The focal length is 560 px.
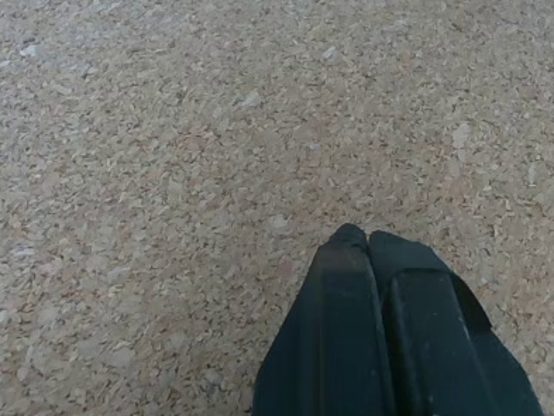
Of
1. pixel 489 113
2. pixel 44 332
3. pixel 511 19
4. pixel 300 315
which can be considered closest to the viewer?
pixel 300 315

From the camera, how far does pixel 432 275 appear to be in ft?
0.26

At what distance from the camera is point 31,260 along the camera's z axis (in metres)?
0.11

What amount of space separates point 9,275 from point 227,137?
5.3 centimetres

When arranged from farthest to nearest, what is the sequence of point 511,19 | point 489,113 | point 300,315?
point 511,19
point 489,113
point 300,315

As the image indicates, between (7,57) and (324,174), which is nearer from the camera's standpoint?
(324,174)

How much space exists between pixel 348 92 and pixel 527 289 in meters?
0.06

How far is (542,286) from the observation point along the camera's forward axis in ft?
0.34

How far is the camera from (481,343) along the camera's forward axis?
0.07 metres

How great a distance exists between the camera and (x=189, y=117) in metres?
0.13

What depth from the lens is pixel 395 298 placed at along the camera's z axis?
0.245 ft

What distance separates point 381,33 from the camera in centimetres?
15.0

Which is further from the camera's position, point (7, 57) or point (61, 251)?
point (7, 57)

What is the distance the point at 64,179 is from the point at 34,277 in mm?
24

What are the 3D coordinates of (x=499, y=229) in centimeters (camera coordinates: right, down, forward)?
(4.6, 0.4, 11.1)

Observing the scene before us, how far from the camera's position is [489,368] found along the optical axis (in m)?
0.06

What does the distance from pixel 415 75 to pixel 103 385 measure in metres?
0.10

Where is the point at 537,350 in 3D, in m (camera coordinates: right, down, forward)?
(0.046, 0.025, 0.095)

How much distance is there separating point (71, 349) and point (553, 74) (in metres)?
0.13

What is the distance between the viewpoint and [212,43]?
0.15 m

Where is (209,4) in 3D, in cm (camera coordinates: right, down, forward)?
(-1.9, -5.8, 16.1)

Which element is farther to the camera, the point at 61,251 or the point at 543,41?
the point at 543,41

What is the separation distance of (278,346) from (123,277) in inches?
1.69
